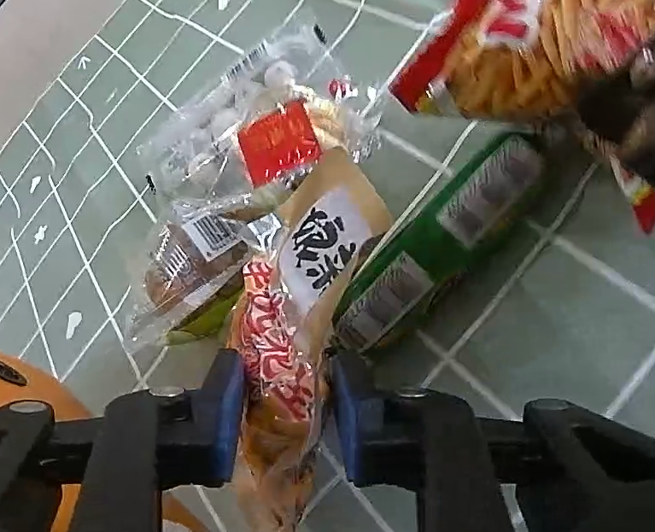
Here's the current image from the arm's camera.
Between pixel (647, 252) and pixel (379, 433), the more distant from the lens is pixel (647, 252).
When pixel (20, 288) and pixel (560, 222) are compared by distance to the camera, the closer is pixel (560, 222).
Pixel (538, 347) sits 7 in from the camera.
